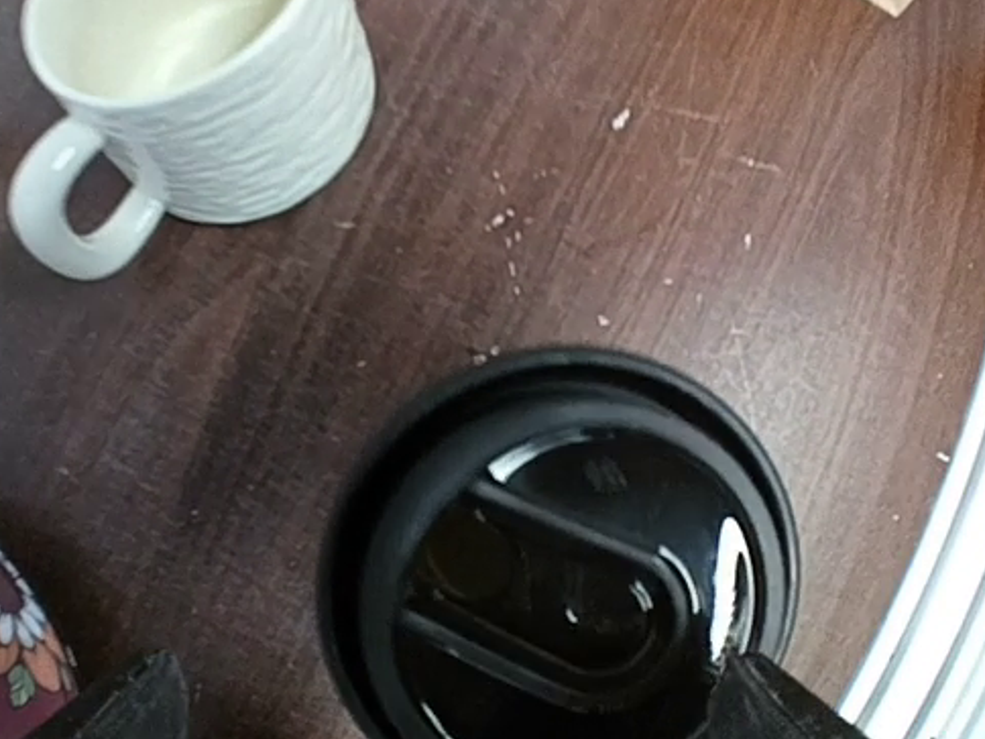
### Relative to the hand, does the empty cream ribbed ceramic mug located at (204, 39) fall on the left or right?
The answer is left.

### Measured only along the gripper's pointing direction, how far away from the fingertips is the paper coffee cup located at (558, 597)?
Roughly 23 millimetres.

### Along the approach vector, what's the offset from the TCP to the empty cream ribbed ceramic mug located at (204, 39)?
Estimated 196 millimetres.

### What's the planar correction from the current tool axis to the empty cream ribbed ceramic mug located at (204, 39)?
Move the gripper 94 millimetres to the left and 96 millimetres up.

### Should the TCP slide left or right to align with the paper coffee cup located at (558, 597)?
The answer is right.

